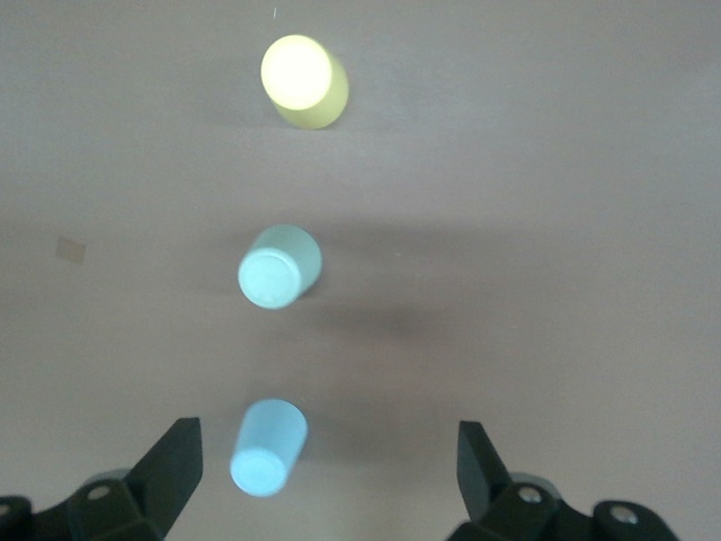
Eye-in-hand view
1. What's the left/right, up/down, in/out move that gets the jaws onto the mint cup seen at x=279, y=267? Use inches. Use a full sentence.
In the end effector's own frame, reaching the mint cup seen at x=279, y=267 takes a move of 2.4 in to the left, 1.5 in up and 8.8 in forward.
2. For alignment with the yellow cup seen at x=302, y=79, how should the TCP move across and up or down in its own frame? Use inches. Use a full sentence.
In the tool frame, pointing the fingers straight at the yellow cup seen at x=302, y=79 calls for a shift of 1.4 in to the left and 7.5 in up.
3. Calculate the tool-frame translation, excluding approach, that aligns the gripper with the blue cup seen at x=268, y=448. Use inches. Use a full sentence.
In the gripper's own frame, pointing the fingers straight at the blue cup seen at x=268, y=448 calls for a shift of 3.2 in to the left and 5.8 in down.
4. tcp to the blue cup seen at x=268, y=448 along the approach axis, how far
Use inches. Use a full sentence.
Along the tool axis, the blue cup seen at x=268, y=448 sits beyond the tool tip by 10.2 in.
